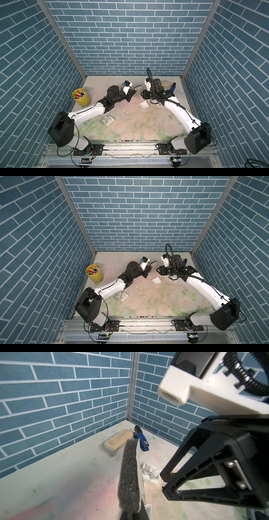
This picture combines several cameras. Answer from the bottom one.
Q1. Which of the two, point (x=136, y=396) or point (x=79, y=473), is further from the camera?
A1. point (x=136, y=396)

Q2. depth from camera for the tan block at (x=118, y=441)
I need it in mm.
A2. 473 millimetres

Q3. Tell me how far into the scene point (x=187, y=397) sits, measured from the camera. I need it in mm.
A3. 96 millimetres

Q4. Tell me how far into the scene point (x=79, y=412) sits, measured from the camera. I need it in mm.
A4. 482 millimetres

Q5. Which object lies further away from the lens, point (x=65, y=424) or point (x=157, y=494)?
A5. point (x=65, y=424)

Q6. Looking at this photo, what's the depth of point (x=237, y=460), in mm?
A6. 82 millimetres

